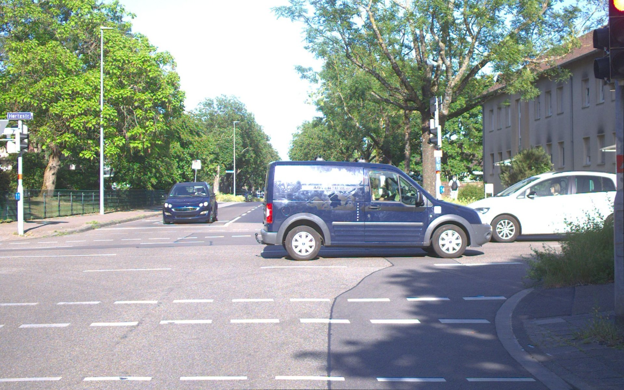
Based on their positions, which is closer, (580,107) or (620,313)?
(620,313)

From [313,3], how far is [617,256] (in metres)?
26.0

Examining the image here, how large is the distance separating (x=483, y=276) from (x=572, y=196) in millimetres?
8942

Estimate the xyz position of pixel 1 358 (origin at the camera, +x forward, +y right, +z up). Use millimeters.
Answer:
(9403, -2601, -1404)

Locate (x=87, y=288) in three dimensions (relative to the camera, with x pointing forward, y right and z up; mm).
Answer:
(15225, -3045, -1328)

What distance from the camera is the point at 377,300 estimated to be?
13446 millimetres

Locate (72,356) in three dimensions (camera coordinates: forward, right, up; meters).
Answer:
(9.42, -2.00, -1.39)

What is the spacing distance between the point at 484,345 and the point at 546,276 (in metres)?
4.79

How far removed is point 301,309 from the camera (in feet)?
41.2

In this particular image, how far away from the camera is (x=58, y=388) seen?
8.03 meters

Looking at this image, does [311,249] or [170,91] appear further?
[170,91]

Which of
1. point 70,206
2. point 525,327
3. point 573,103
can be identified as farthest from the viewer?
point 573,103

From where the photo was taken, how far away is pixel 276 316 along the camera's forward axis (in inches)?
475

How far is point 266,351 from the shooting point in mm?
9572

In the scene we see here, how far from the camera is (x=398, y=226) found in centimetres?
2009

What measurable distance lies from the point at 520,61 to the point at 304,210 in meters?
16.9

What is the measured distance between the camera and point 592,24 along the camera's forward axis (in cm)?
3743

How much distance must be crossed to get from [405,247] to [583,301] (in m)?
7.46

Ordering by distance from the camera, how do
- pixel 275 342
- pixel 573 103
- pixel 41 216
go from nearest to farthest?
pixel 275 342, pixel 41 216, pixel 573 103

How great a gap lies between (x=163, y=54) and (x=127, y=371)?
147 ft

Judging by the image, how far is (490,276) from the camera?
16.5 m

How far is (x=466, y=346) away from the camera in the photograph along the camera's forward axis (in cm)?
1003
